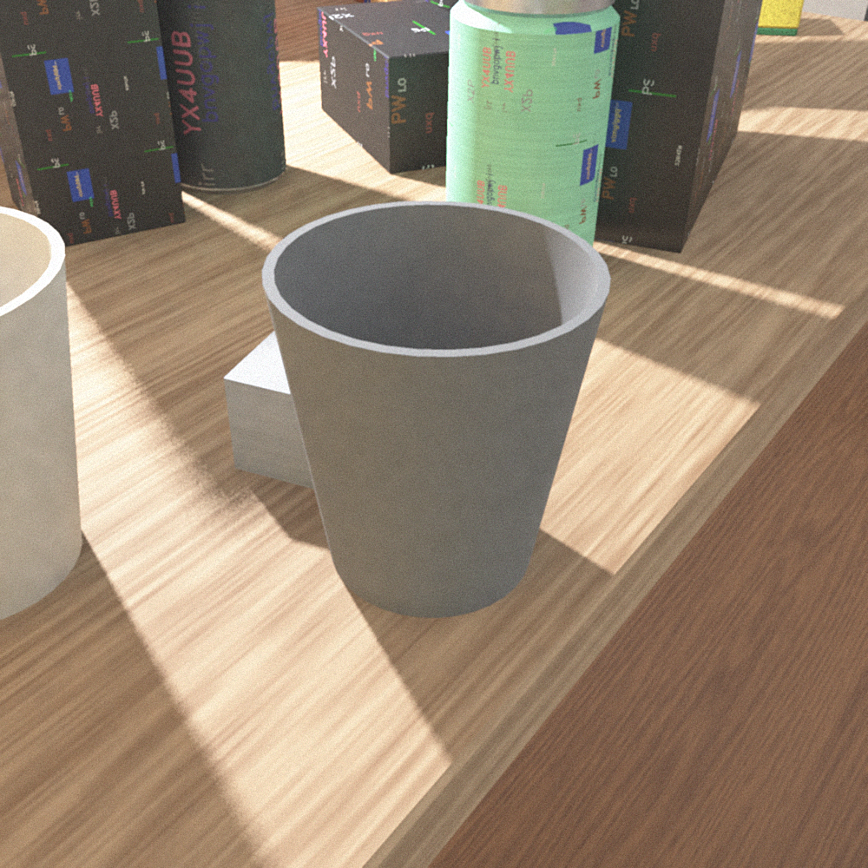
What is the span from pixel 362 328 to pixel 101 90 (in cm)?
23.9

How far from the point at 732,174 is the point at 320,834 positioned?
1.547 feet

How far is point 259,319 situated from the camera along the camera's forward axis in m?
0.43

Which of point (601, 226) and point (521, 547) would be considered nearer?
point (521, 547)

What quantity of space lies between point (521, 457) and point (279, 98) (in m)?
0.36

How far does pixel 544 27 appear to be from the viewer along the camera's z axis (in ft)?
1.27

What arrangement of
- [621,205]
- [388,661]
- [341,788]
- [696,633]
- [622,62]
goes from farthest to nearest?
[696,633] > [621,205] > [622,62] > [388,661] > [341,788]

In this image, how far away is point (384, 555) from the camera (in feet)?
0.90

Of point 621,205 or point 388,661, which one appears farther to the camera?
point 621,205

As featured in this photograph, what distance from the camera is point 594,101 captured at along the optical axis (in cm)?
41.1

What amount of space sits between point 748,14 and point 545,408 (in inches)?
15.16

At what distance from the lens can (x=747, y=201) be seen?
54.8 cm

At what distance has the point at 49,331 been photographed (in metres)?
0.25

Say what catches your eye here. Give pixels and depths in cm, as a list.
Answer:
- cup [433,424]: 23.6 cm

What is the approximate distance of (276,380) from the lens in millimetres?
323

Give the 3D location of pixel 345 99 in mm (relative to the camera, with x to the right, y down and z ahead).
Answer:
(-54, -207, 614)

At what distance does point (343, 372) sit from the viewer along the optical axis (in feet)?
0.76

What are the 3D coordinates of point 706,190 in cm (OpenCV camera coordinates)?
(14.8, -13.2, 54.0)
